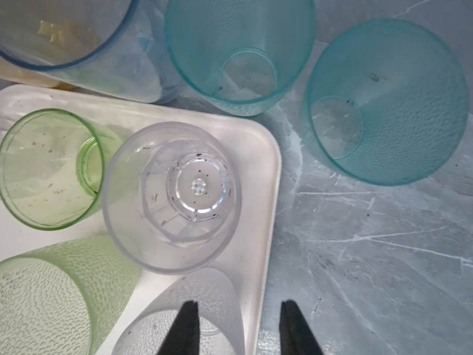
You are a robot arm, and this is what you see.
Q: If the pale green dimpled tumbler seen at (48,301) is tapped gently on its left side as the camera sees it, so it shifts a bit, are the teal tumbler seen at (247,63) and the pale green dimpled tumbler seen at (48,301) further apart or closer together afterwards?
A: closer together
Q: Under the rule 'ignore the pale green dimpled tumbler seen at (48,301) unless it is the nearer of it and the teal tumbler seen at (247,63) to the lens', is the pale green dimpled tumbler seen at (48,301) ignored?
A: no
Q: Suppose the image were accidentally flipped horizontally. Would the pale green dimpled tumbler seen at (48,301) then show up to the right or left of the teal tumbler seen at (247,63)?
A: right
